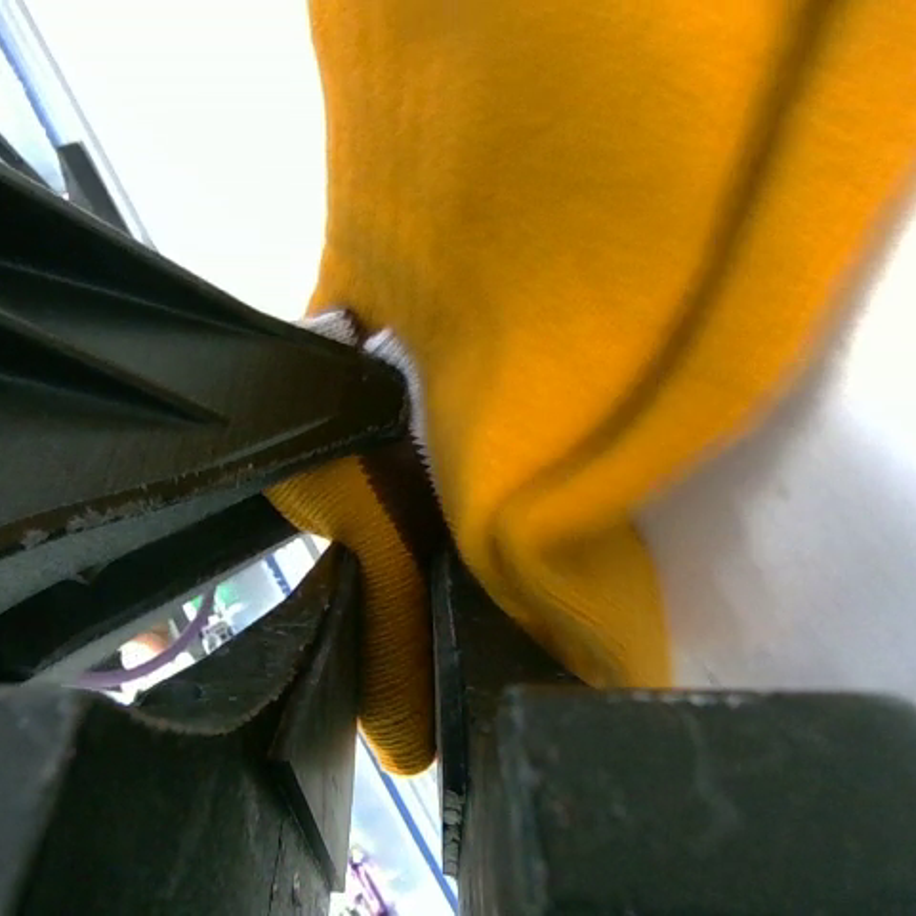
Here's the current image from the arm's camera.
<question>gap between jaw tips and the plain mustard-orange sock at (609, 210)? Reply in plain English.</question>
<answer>Estimated at 3.4in.</answer>
